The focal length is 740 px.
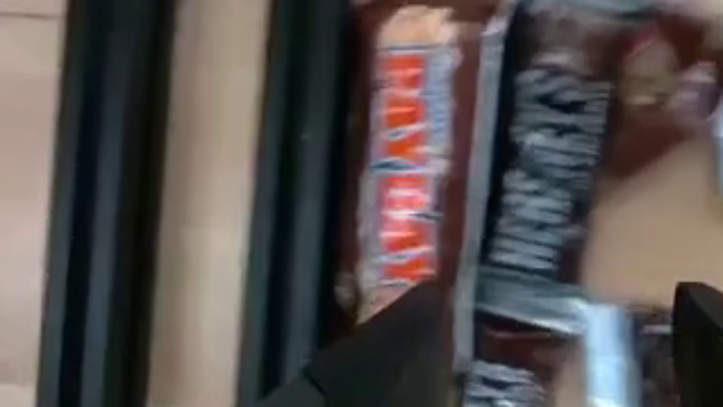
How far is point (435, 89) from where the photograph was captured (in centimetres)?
17.8

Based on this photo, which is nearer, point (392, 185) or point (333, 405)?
point (333, 405)

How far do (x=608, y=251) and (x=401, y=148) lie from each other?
58 millimetres

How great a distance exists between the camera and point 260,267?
0.193m

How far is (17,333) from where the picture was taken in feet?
0.722

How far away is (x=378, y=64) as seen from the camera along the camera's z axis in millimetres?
185

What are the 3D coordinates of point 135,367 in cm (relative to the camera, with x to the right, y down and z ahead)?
(-5.7, 4.2, 20.5)

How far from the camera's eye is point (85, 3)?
0.654ft

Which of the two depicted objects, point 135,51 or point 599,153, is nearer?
point 599,153

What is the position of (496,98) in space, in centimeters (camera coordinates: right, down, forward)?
(3.3, -2.5, 17.4)

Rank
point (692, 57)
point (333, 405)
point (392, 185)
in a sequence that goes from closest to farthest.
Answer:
point (333, 405), point (692, 57), point (392, 185)

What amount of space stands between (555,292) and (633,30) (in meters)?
0.067

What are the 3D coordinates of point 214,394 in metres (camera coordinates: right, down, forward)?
(-0.037, 0.050, 0.206)

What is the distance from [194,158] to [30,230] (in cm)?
5.2

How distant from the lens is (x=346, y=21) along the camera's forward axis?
0.625 ft

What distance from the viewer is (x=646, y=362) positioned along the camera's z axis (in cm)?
17.3

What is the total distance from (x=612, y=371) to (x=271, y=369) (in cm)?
8.5

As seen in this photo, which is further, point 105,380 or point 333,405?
point 105,380

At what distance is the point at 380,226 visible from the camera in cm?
18.6

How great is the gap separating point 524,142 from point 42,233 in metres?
0.133

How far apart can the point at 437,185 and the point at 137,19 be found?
8.7 centimetres

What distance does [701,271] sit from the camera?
172 millimetres

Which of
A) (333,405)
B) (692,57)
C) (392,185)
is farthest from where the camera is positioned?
(392,185)
